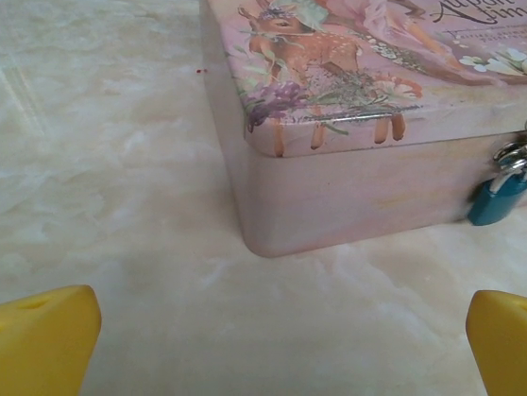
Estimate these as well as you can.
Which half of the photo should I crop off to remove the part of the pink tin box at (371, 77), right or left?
right
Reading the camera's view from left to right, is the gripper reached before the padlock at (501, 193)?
yes
